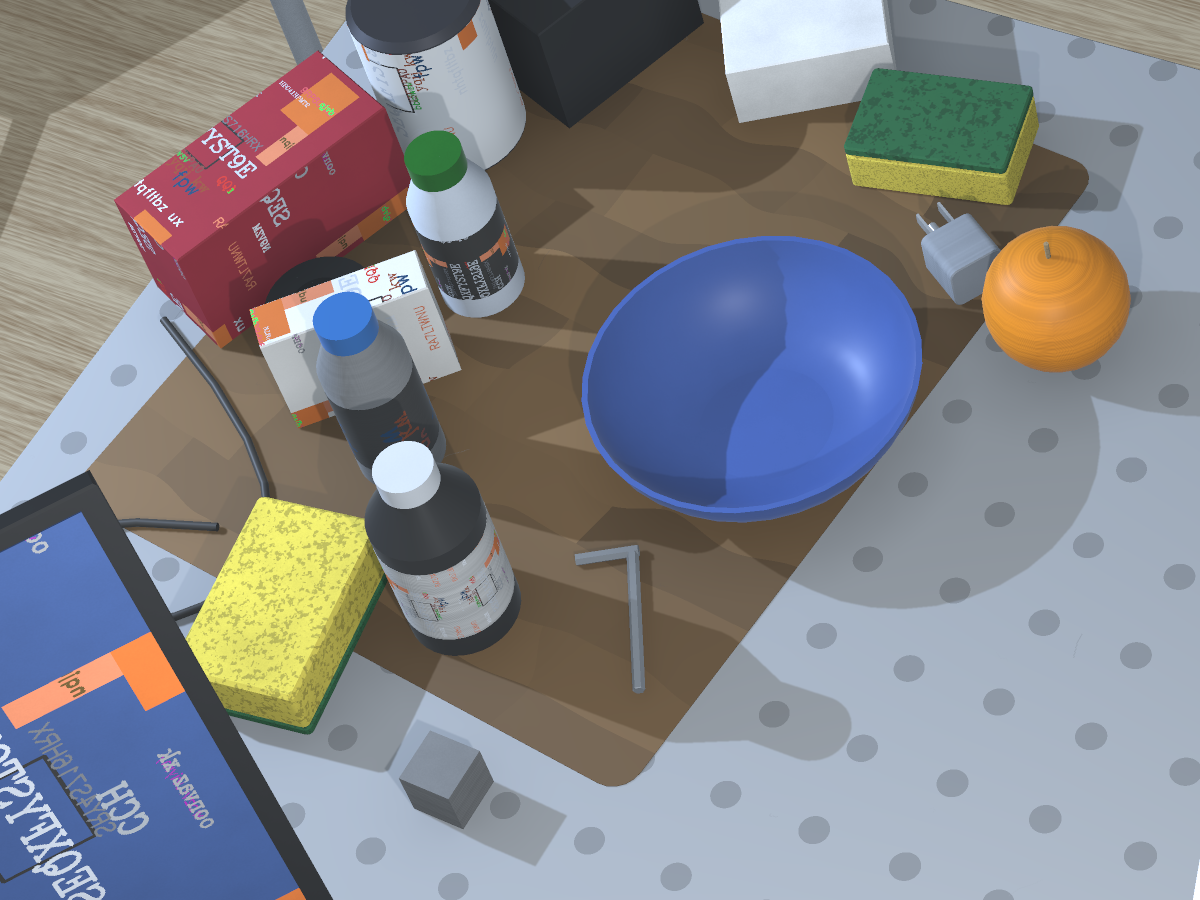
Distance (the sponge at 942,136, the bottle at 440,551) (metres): 0.36
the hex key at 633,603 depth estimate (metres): 1.72
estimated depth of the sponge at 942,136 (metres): 1.81
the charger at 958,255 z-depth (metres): 1.77
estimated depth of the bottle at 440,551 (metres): 1.66
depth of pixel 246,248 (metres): 1.85
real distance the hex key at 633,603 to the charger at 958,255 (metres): 0.24
